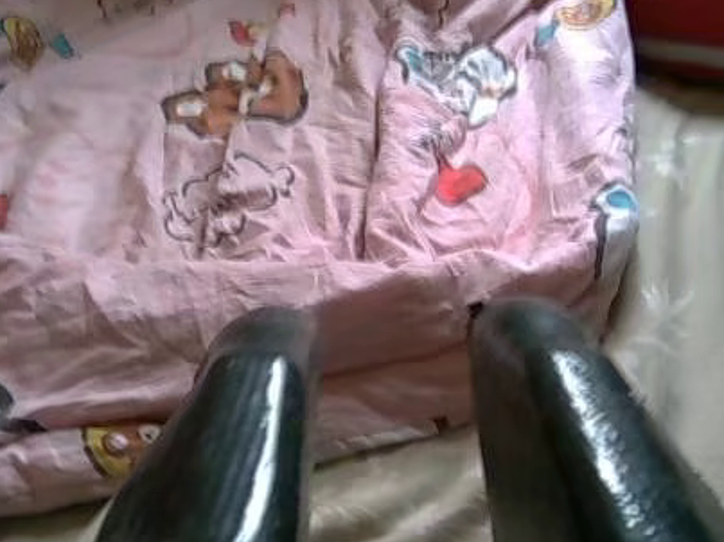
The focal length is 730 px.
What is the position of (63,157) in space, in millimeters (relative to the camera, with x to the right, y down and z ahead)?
(-300, -113, 735)

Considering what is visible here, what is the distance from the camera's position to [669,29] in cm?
88.8

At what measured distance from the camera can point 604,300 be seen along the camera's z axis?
0.559 meters

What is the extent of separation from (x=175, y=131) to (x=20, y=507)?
47.1cm

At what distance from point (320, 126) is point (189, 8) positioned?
370mm

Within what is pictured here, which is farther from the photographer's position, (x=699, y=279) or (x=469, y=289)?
(x=699, y=279)

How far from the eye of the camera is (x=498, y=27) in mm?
986

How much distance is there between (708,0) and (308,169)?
520 mm

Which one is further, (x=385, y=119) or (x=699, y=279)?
(x=385, y=119)

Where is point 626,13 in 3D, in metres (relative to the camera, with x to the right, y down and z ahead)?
(0.322, -0.314, 0.896)

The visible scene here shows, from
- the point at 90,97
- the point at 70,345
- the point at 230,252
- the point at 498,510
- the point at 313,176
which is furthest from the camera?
the point at 90,97

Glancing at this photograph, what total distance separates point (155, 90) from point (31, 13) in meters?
0.237

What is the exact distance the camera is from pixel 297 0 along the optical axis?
107.8 cm

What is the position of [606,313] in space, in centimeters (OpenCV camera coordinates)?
(19.4, 3.4, 56.8)

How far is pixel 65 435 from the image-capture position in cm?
44.9

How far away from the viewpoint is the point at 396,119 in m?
0.765

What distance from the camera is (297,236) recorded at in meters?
0.631

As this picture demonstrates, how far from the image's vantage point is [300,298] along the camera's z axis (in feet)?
1.608

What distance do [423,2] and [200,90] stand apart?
0.374m

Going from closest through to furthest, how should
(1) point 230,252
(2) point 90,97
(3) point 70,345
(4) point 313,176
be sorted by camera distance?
(3) point 70,345 → (1) point 230,252 → (4) point 313,176 → (2) point 90,97

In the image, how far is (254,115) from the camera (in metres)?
0.812

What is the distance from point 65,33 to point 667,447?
104.2 cm

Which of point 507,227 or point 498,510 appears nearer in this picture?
point 498,510
